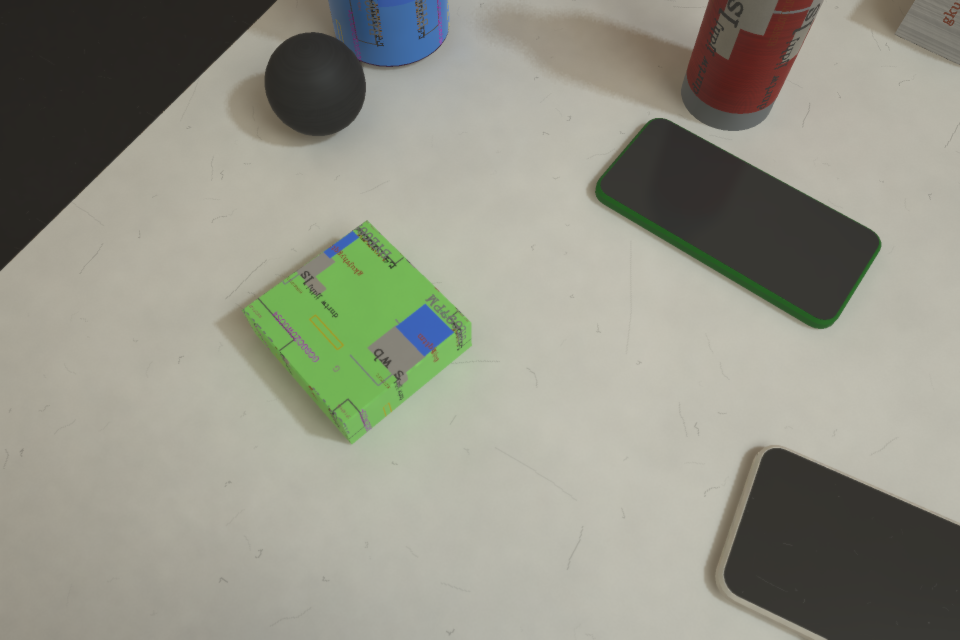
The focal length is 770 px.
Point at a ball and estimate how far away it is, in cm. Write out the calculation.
Position in the image: (315, 84)
Endpoints: (315, 32), (315, 135)
Size in the image = 135 - 32 = 103 px
Actual size ≈ 5.5 cm
Distance = focal length × actual size / size in the image = 770 × 5.5 / 103 = 41.1 cm
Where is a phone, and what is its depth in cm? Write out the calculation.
Position in the image: (740, 221)
Endpoints: (624, 150), (856, 287)
Size in the image = √((856 - 624)² + (287 - 150)²) = 269 px
Actual size ≈ 14.6 cm
Distance = focal length × actual size / size in the image = 770 × 14.6 / 269 = 41.8 cm
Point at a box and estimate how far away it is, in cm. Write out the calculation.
Position in the image: (359, 329)
Endpoints: (308, 262), (415, 391)
Size in the image = √((415 - 308)² + (391 - 262)²) = 168 px
Actual size ≈ 8.4 cm
Distance = focal length × actual size / size in the image = 770 × 8.4 / 168 = 38.5 cm
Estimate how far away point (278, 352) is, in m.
0.368
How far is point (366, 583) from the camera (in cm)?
34.6
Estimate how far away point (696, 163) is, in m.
0.442
